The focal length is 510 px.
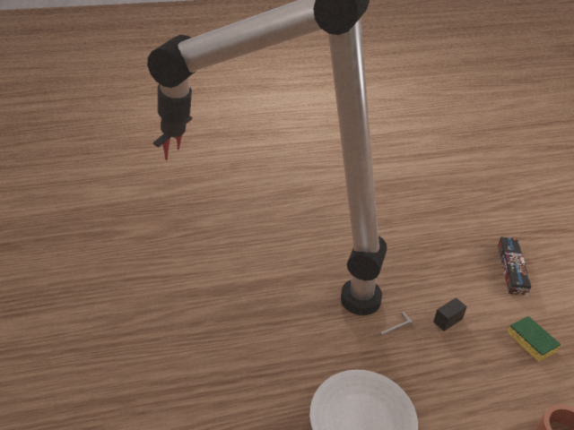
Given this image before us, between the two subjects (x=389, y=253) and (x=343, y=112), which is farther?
(x=389, y=253)

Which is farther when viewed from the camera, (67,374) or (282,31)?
(67,374)

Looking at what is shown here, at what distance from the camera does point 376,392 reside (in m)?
1.071

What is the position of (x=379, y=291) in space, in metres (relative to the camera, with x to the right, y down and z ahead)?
(0.231, 0.191, 1.261)

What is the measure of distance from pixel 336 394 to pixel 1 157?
1450mm

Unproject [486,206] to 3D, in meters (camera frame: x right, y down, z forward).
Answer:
(0.630, -0.027, 1.599)

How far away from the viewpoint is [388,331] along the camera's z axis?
119.9cm

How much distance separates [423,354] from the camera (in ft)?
3.800

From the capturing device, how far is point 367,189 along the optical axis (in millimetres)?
1049

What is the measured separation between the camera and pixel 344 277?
1347 mm

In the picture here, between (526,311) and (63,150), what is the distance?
1.589 meters

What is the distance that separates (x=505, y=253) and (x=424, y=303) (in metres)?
0.290

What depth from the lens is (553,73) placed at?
95.99 inches

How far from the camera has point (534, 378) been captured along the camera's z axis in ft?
3.648

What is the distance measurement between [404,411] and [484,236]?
26.10 inches

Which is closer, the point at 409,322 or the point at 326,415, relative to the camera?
the point at 326,415

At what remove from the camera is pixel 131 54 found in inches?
100.72
